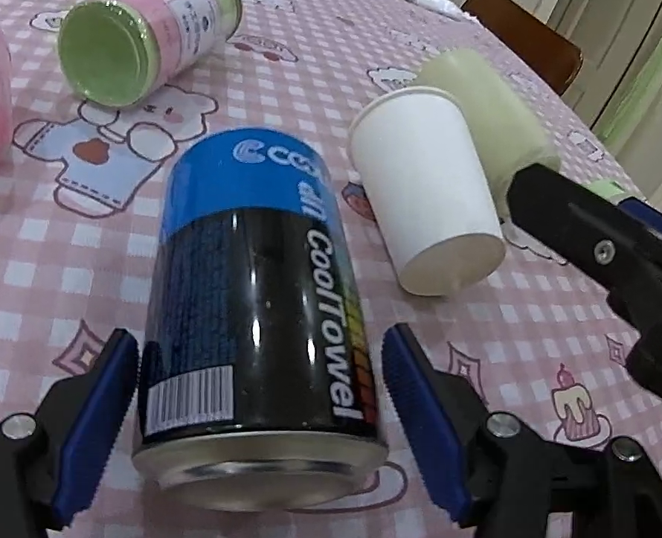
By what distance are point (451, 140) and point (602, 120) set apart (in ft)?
7.827

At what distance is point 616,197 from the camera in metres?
0.293

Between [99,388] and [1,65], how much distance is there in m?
0.174

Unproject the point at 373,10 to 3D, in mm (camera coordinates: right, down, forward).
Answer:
(73, -369, 588)

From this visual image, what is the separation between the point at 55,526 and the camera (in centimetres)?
5.9

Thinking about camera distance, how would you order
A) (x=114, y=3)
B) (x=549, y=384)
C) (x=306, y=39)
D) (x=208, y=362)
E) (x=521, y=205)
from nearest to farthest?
(x=208, y=362), (x=521, y=205), (x=114, y=3), (x=549, y=384), (x=306, y=39)

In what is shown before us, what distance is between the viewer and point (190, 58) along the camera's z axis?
24.8cm

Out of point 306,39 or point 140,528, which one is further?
point 306,39

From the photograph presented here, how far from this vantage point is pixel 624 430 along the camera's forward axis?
0.718 feet

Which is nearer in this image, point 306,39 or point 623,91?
point 306,39

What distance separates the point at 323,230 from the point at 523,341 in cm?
16.0

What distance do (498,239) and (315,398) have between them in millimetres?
137

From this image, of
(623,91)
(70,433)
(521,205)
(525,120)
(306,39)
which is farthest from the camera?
(623,91)

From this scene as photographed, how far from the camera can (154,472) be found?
0.092 meters

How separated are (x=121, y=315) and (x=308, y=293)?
0.087 metres

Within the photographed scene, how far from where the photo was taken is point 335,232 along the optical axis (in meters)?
0.132

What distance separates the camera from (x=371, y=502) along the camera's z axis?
5.84 inches

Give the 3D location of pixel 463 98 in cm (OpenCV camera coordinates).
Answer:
(9.0, -10.8, 27.8)

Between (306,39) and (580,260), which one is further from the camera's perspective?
(306,39)

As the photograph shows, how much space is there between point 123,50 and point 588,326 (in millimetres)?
325

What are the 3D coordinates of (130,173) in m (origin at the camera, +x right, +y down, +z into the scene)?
(-0.097, -0.046, 0.206)

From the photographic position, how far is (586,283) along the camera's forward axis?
0.993 ft

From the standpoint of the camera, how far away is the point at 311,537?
0.435 feet
